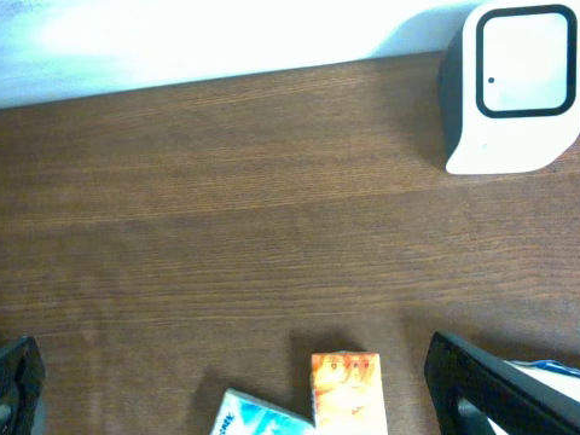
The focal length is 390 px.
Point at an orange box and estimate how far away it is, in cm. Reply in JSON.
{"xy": [349, 409], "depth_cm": 29.9}
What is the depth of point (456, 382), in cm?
8.1
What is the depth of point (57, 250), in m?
0.393
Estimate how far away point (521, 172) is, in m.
0.362
